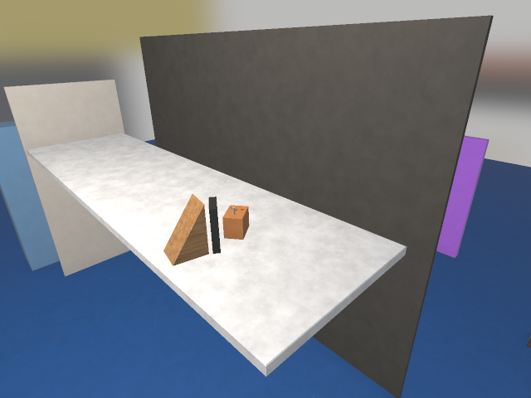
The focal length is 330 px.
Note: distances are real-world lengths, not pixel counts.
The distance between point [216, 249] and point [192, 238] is 7.7 cm.
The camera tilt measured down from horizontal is 25°.
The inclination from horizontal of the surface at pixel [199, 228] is 90°.
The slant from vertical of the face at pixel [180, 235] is 34°.
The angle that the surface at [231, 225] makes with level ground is 90°.
